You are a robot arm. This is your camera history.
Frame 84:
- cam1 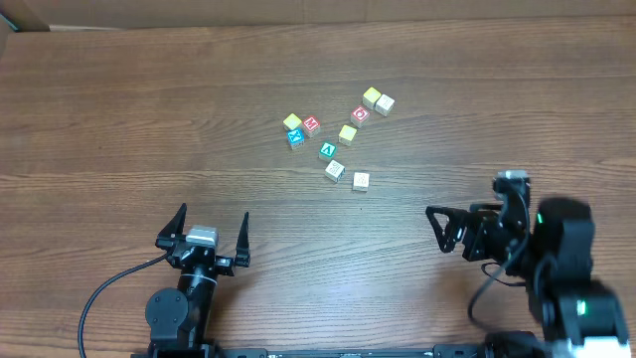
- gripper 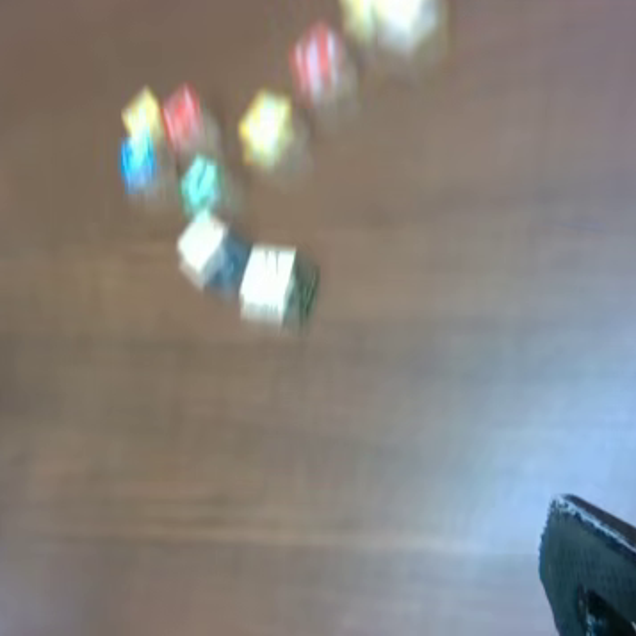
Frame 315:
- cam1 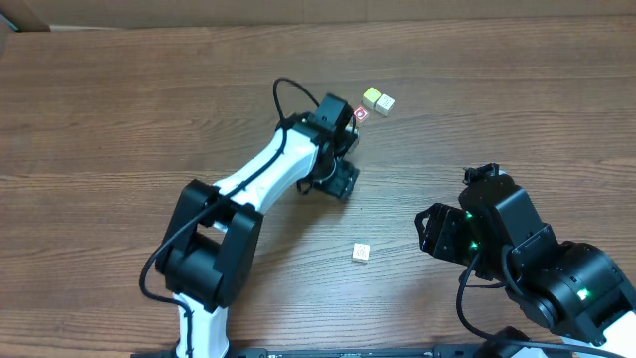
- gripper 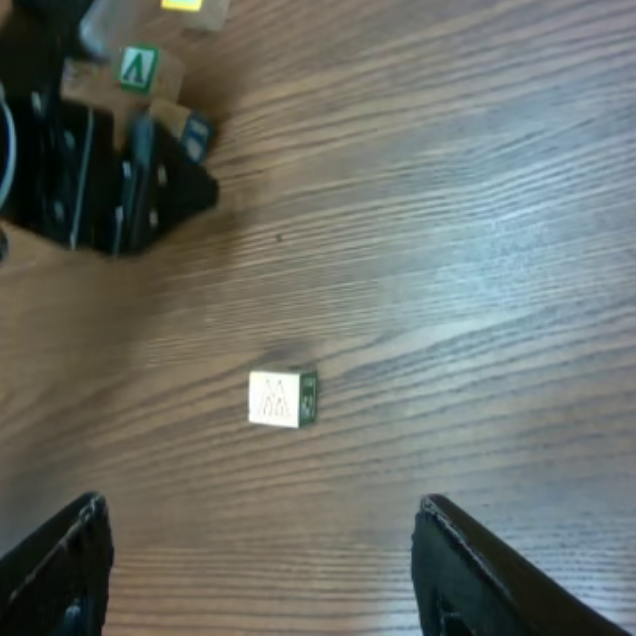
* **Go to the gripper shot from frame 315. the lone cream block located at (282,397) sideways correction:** Right by 12 millimetres
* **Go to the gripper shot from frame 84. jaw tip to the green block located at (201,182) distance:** 311 millimetres
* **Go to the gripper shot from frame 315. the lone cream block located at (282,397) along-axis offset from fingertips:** 202 millimetres
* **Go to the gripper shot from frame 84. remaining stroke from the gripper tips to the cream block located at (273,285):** 227 millimetres
